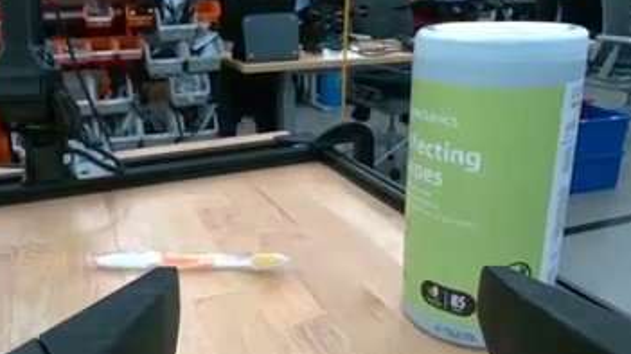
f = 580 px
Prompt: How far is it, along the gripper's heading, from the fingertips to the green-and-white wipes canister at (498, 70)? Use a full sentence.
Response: Depth-wise, along the approach, the green-and-white wipes canister lies in front of the fingers by 244 millimetres.

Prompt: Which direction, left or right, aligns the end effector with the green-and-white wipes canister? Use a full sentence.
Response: Relative to the gripper, the green-and-white wipes canister is on the right.

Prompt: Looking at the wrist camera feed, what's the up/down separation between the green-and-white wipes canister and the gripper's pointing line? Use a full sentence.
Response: In the eye-in-hand camera, the up/down gap between the gripper's aim and the green-and-white wipes canister is 3 millimetres up.

